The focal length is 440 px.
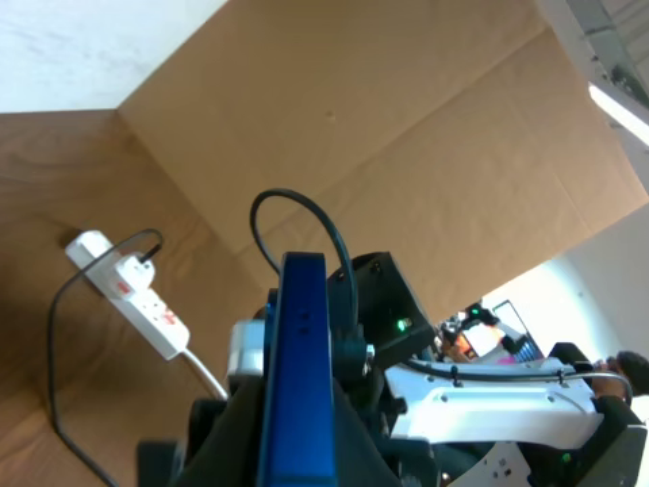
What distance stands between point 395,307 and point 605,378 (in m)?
0.241

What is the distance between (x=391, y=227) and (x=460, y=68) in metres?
0.339

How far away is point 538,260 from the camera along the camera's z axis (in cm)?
96.7

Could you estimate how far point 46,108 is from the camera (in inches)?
27.36

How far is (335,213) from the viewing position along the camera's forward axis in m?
0.961

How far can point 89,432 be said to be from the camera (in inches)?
17.15

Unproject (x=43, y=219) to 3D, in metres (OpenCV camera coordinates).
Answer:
(-0.372, -0.031, 0.555)

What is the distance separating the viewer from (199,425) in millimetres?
217

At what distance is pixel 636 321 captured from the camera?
3795 mm

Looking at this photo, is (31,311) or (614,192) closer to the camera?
(31,311)

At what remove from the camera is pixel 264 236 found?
993mm

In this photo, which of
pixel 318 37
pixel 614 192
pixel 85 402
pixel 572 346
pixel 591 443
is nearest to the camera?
pixel 591 443

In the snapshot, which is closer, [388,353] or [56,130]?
[388,353]

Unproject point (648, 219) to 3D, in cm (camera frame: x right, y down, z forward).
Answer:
(249.3, -18.2, 353.5)

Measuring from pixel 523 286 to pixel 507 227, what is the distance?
10.209ft

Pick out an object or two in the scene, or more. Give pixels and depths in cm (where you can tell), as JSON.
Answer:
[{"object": "socket", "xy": [130, 284], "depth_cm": 54.8}, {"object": "phone", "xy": [304, 364]}, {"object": "brown board", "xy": [400, 122], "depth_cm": 88.9}]

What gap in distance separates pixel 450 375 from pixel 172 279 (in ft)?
1.720

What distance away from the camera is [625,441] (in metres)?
0.355
